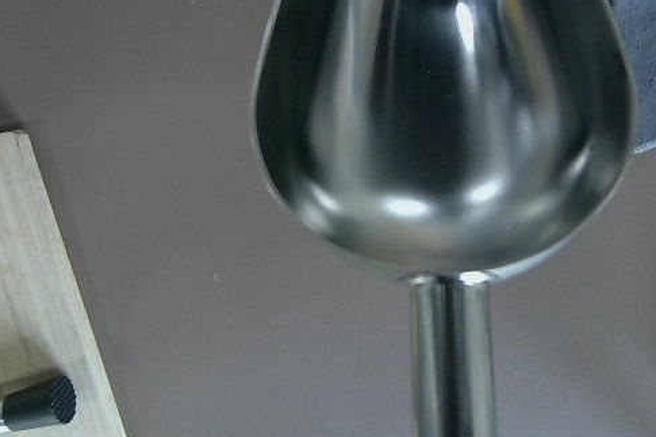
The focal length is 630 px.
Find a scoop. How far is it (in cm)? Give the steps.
Position in the image: (444, 106)
Edge pixels: (270, 182), (617, 180)
Size in pixels = √((617 - 270)² + (182 - 180)²) = 347 px
Real size ≈ 8.1 cm
Distance from the camera = focal length × real size / size in pixels = 630 × 8.1 / 347 = 14.7 cm
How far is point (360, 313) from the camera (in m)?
0.462
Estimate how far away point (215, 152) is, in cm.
43.1
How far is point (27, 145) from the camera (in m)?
0.409
